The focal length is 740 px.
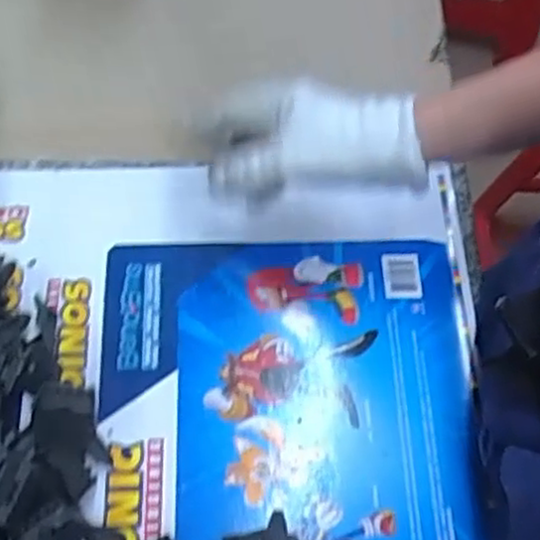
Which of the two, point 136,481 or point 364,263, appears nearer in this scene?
point 136,481

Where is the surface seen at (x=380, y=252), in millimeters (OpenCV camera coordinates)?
(85, -13, 564)

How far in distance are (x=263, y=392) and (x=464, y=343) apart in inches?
5.97

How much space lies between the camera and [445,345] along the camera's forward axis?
0.54m

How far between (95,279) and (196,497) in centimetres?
17.3

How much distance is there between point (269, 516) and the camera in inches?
19.13

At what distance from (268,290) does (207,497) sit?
0.488 feet

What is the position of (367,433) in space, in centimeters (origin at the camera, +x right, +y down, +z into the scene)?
(6.7, 11.1, 50.8)

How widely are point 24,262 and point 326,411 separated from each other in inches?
9.73

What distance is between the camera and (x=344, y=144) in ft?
1.49

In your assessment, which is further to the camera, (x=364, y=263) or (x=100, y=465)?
(x=364, y=263)

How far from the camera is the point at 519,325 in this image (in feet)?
1.20

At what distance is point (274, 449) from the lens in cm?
50.3

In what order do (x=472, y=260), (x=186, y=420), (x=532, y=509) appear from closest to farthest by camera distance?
(x=532, y=509) < (x=186, y=420) < (x=472, y=260)

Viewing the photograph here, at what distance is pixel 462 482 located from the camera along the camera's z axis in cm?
49.8

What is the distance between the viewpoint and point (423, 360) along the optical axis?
0.53 meters

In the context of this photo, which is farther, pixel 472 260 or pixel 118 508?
pixel 472 260

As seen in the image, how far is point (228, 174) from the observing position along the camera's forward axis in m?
0.47

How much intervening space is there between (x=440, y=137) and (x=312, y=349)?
179mm

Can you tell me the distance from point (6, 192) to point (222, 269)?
0.609ft

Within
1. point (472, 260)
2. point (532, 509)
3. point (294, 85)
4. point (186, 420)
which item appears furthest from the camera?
point (472, 260)

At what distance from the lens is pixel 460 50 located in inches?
56.88

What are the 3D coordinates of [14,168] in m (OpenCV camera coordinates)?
(-0.201, -0.080, 0.580)
